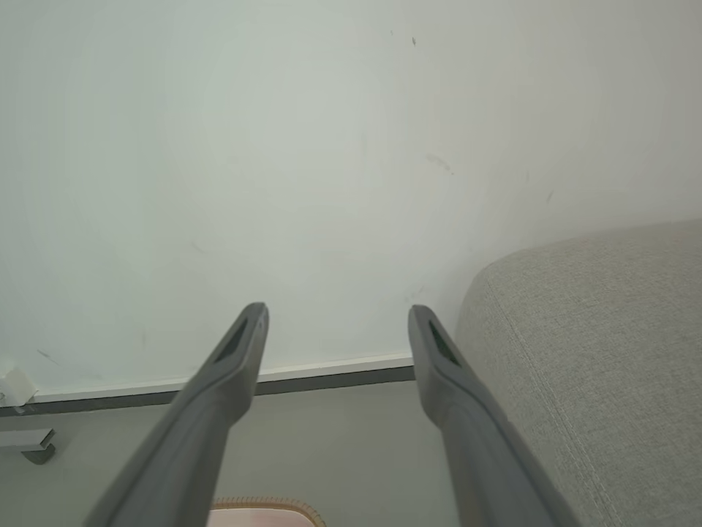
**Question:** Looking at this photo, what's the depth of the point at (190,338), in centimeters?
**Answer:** 72.8 cm

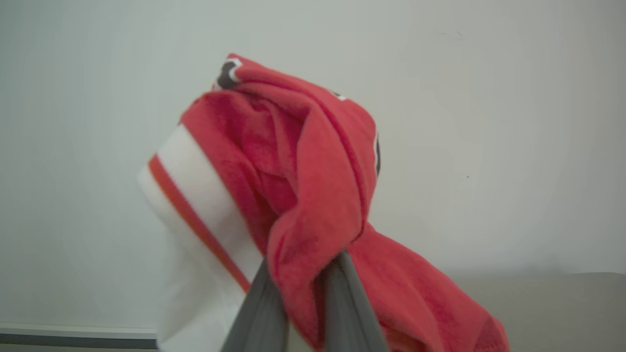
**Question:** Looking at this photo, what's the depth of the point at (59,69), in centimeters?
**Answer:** 41.4 cm

